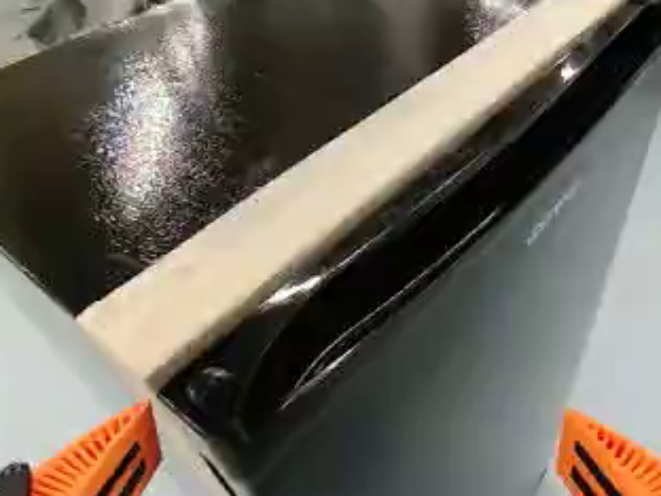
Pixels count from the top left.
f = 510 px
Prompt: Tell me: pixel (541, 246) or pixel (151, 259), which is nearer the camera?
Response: Pixel (151, 259)

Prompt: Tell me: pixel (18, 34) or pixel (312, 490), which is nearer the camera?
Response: Pixel (312, 490)

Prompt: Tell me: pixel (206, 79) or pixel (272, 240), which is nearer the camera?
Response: Pixel (272, 240)

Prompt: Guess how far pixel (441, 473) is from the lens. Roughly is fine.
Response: About 34 centimetres

